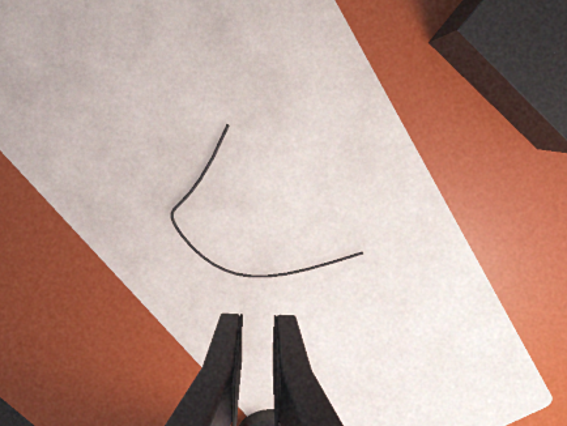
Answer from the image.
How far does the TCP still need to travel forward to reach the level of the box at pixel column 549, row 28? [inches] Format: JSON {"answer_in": 7.4}
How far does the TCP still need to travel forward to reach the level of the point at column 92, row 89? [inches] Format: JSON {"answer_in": 9.4}
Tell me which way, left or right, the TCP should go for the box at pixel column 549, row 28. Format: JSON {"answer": "right"}
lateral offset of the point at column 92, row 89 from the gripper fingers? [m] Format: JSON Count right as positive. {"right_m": -0.153}
